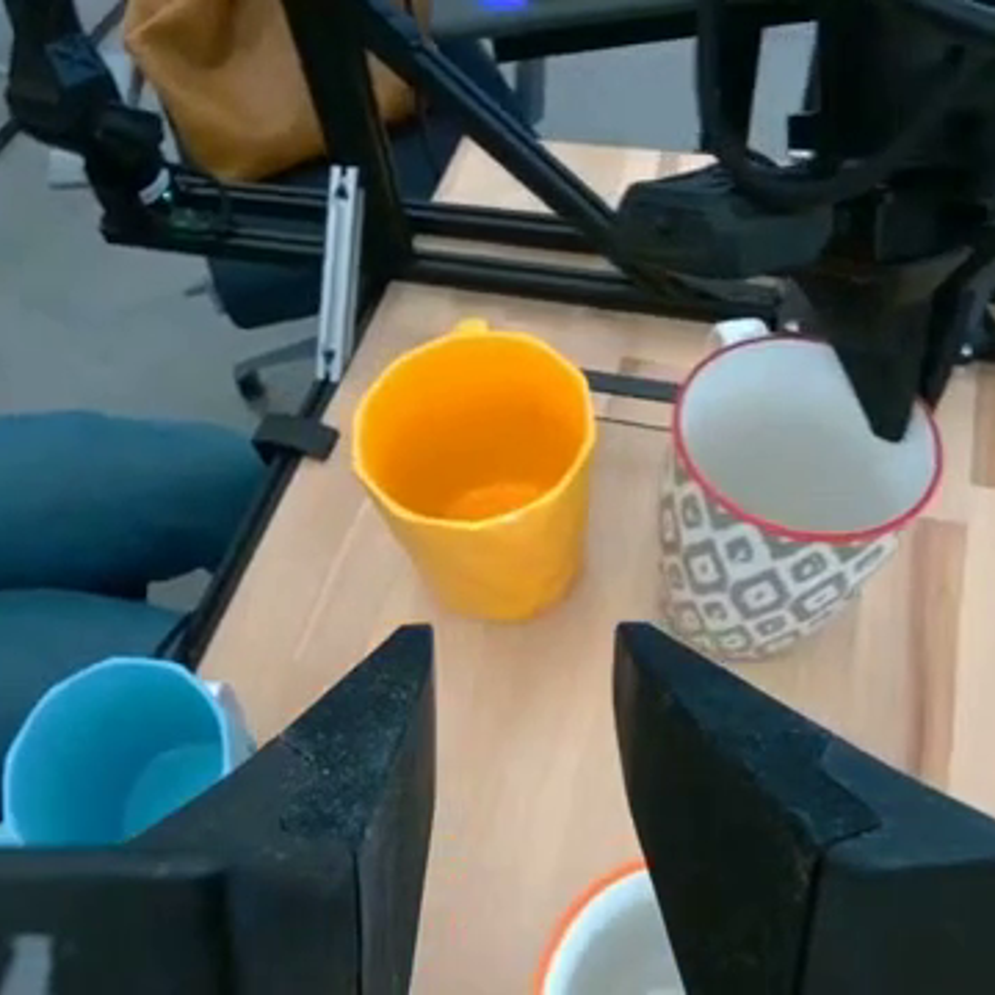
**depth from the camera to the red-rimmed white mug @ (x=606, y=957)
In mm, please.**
223 millimetres.

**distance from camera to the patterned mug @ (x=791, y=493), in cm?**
31 centimetres.

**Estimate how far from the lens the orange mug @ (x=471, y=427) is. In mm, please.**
365 millimetres.

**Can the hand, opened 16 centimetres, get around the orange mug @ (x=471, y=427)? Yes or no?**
Yes.

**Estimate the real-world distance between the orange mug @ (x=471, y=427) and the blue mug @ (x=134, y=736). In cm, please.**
20 centimetres.

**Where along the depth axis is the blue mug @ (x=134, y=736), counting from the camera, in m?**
0.40 metres.

